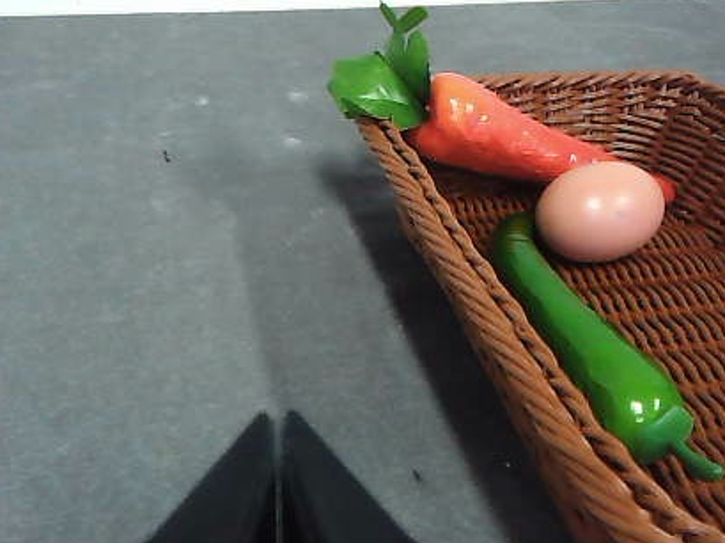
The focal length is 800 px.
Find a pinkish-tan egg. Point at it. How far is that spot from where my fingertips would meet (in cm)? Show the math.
Where the fingertips would meet: at (285, 434), depth: about 12.3 cm
Pinkish-tan egg: at (598, 212), depth: about 34.6 cm
Ahead = object depth - fingertip depth = 34.6 - 12.3 = 22.3 cm
Right of the fingertips: about 13.5 cm
Down from the fingertips: about -4.2 cm
Distance = sqrt(ahead^2 + right^2 + down^2) = sqrt(22.3^2 + 13.5^2 + (-4.2)^2) = 26.4 cm
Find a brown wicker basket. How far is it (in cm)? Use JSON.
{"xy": [724, 297], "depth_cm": 35.0}
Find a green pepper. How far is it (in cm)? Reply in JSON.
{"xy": [633, 398], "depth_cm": 25.3}
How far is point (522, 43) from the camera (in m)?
0.667
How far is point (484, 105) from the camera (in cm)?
37.1
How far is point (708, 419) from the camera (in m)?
0.286
